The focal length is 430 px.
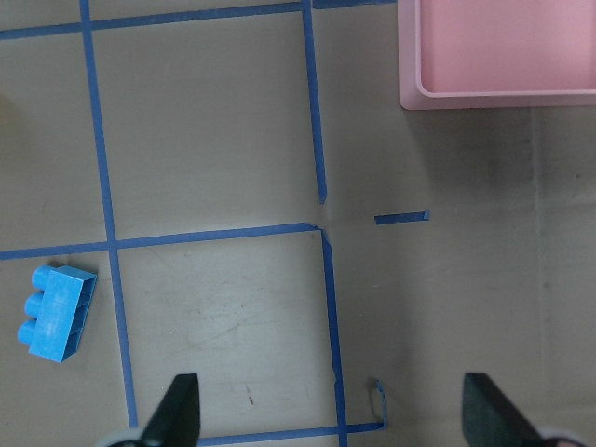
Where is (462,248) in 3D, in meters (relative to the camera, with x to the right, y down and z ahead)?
(0.182, 0.026, 0.486)

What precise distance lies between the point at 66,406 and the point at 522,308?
53.5 centimetres

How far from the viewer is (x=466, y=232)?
485 millimetres

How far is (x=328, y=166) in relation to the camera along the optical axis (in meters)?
0.48

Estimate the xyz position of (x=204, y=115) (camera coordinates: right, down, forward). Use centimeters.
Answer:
(-10.6, -12.0, 47.5)

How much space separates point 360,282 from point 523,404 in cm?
23.8

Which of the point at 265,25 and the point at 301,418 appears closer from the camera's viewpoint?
the point at 265,25

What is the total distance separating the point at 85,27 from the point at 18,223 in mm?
229

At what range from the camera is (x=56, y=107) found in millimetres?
473

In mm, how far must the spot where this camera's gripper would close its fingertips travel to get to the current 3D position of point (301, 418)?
376

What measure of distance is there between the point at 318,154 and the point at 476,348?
0.28 m

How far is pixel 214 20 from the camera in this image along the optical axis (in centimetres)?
46.8

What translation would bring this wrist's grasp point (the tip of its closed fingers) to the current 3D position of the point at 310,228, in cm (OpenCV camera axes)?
(-0.1, -5.4, 32.3)

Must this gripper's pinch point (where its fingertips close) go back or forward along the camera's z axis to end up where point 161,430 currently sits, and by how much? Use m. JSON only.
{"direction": "back", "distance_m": 0.049}

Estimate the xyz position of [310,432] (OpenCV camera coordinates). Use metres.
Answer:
(0.012, 0.240, 0.499)

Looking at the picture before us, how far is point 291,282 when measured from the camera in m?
0.49

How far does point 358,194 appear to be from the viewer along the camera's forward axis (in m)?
0.48

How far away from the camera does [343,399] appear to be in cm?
49.7

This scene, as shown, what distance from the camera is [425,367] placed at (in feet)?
1.62

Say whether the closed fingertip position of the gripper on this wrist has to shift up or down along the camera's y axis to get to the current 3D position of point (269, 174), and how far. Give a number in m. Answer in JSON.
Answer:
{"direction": "up", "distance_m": 0.114}

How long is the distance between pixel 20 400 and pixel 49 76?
369mm

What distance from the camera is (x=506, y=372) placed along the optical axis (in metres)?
0.50

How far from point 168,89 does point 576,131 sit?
1.487ft
